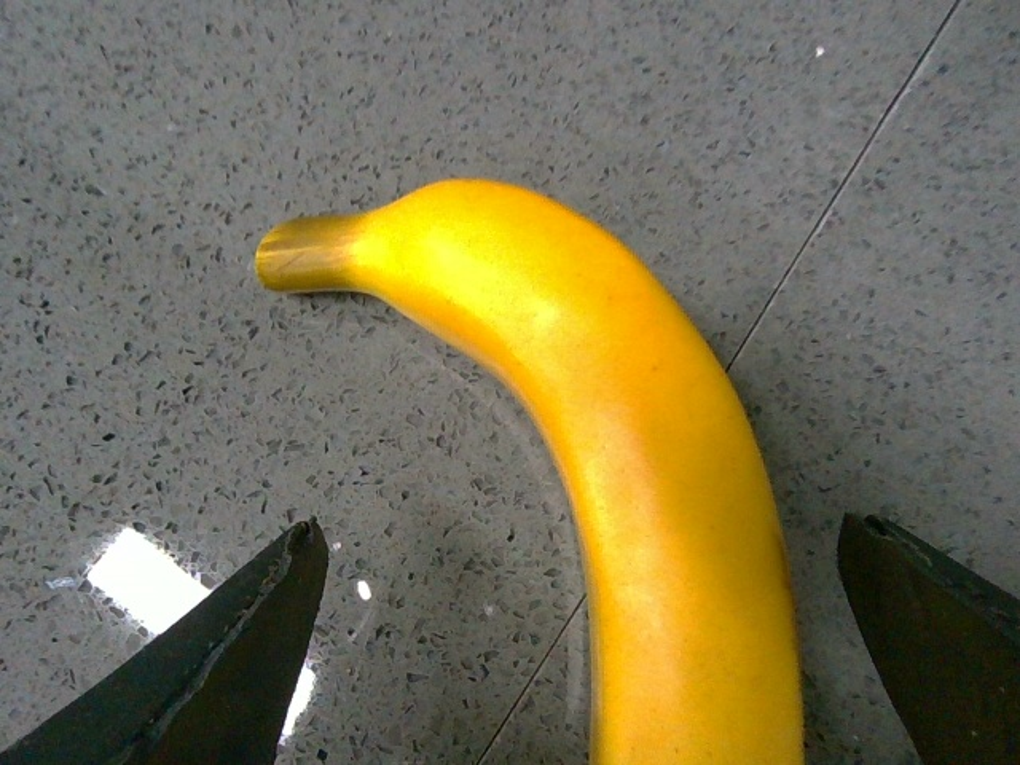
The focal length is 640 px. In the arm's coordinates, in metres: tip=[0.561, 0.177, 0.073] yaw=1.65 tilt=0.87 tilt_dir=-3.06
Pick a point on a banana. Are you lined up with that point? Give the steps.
Banana: pixel (638, 464)
Where the gripper would land, going straight down: (547, 554)
Offset right in the picture ≈ 0.013 m
Offset up in the picture ≈ 0.011 m
Picture right, in the arm's axes = (cos(yaw), sin(yaw)) = (cos(1.65), sin(1.65)) = (-0.079, 0.997)
Picture up, in the arm's axes = (-sin(yaw), cos(yaw)) = (-0.997, -0.079)
Move = offset right * picture right + offset up * picture up = 0.013 * (-0.079, 0.997) + 0.011 * (-0.997, -0.079) = (-0.012, 0.012) m
Target = tip + move = (0.561, 0.177) + (-0.012, 0.012) = (0.549, 0.189) m
Length of the move = sqrt((-0.012)^2 + 0.012^2) = 0.017 m
Lined up (within 0.02 m)? 0.017 < 0.02, so yes
